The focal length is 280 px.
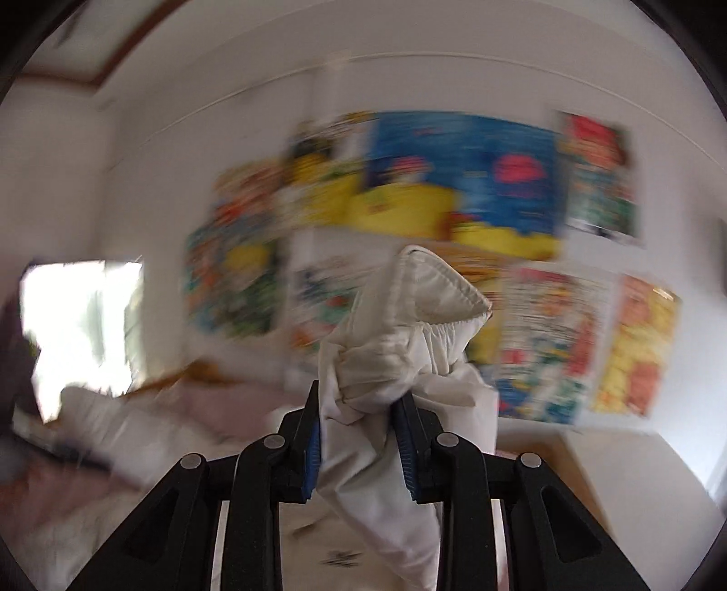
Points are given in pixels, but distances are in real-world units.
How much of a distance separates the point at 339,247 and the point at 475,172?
400 mm

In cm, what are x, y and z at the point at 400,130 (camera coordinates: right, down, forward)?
(10.9, -48.6, 61.4)

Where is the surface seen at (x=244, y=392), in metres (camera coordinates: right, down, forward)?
(-0.312, 0.211, 0.698)

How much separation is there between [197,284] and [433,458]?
3.592 feet

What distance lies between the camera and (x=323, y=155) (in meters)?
0.693

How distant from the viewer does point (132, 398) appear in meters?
0.550

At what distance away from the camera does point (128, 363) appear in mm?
1355

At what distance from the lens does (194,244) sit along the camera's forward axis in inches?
36.71

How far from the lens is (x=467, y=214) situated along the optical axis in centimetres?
58.5

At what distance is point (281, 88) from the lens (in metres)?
0.717

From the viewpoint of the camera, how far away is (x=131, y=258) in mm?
1185

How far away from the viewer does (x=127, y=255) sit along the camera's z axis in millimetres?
1206

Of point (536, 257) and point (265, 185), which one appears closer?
point (536, 257)

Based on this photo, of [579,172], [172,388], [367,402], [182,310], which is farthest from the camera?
[182,310]

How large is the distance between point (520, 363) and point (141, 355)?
1772 mm

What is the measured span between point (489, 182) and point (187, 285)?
1103mm

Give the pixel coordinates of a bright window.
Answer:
[82,328]

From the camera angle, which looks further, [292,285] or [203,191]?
[203,191]
